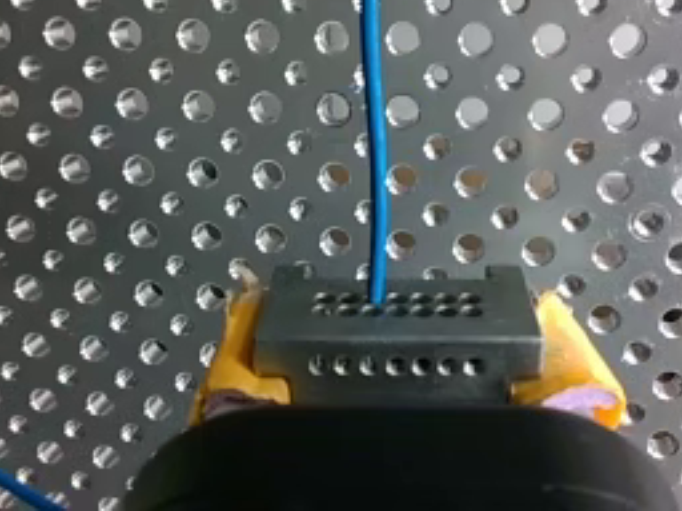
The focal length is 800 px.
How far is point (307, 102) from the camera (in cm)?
23.0
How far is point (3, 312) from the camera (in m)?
0.265
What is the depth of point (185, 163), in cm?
24.0
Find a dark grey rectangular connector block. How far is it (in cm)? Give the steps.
Location: (440, 344)
Edge pixels: (257, 335), (539, 335)
Apparent size = 539 - 257 = 282 px
Actual size ≈ 4.0 cm
Distance = focal length * actual size / apparent size = 800 * 4.0 / 282 = 11.3 cm
